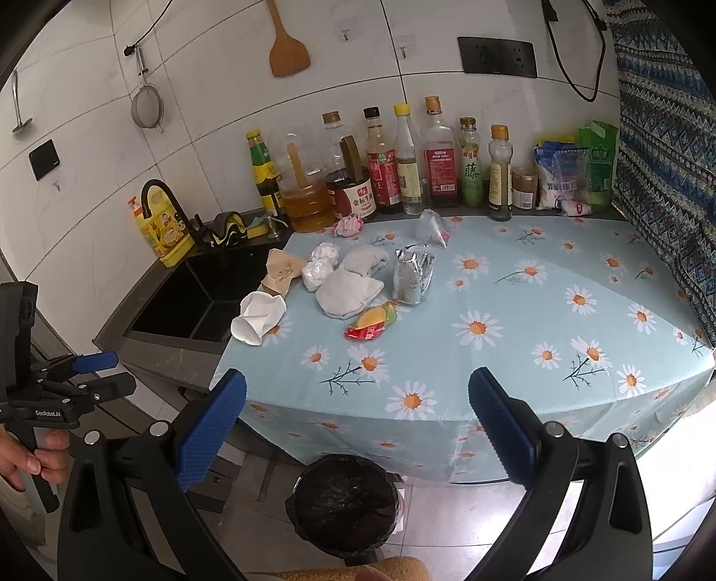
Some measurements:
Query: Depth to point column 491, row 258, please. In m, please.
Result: 0.431 m.
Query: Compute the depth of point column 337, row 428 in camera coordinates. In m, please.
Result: 0.347 m.
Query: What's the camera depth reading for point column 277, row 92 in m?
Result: 0.501 m.
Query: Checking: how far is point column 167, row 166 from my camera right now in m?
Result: 0.677 m.
